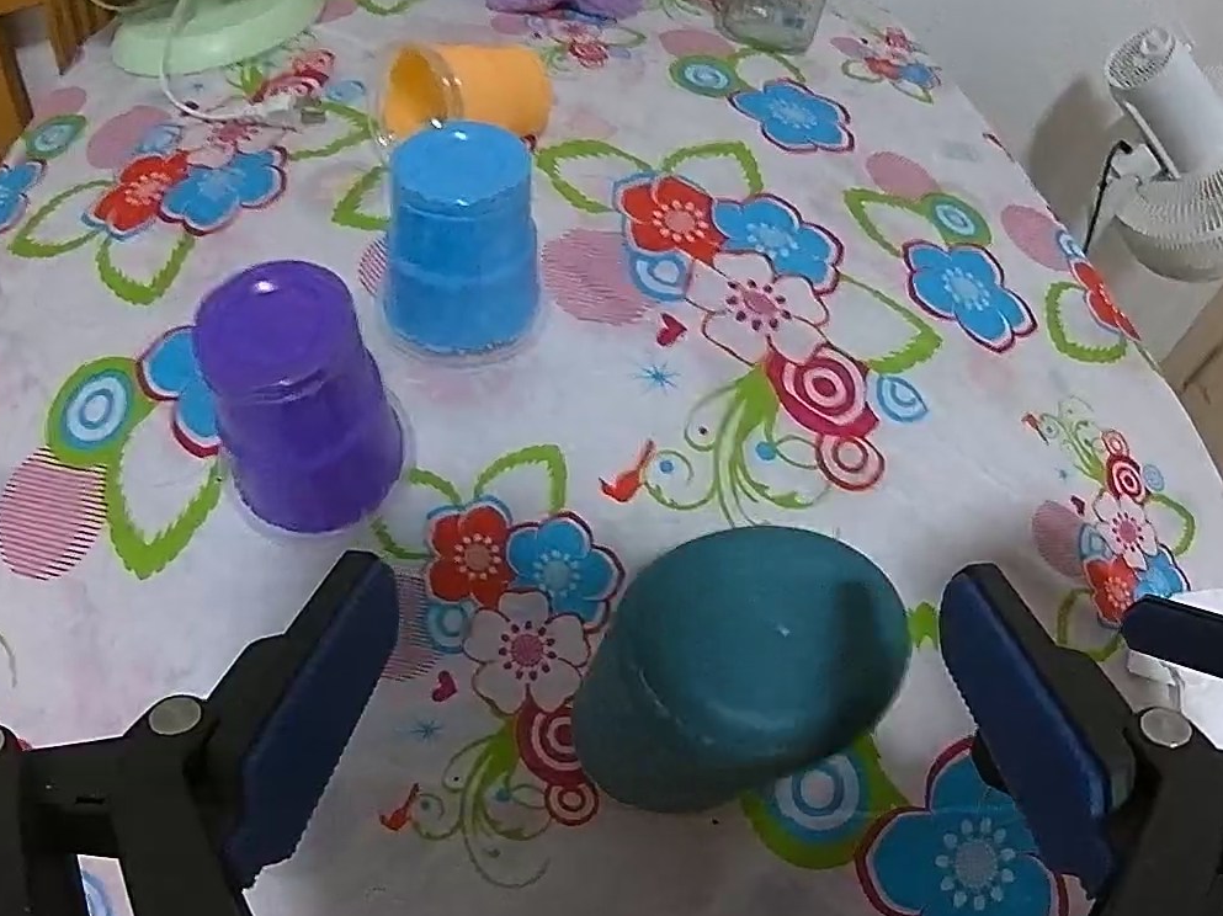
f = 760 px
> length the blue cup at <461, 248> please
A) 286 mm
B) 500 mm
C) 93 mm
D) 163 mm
C)
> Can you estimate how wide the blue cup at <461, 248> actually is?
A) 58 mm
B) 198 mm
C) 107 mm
A)
